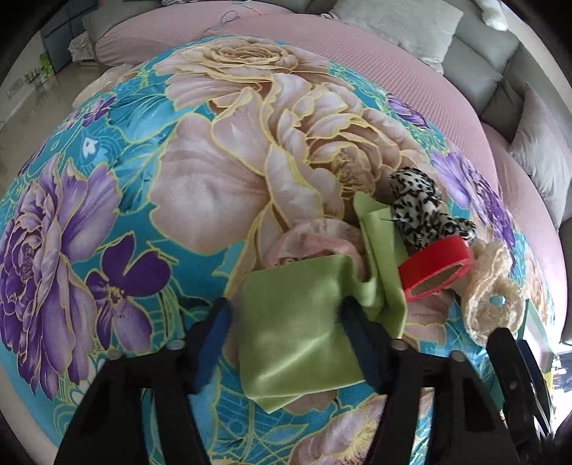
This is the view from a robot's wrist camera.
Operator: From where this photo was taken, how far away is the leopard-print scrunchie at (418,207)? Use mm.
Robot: About 112 millimetres.
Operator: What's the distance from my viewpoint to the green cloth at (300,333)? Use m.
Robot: About 0.099 metres.
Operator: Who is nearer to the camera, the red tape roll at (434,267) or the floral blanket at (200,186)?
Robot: The red tape roll.
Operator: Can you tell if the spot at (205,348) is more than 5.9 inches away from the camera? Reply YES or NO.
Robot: NO.
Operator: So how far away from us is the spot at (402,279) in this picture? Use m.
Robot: About 0.103 metres.
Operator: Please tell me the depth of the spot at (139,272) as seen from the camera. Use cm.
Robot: About 10.9 centimetres.
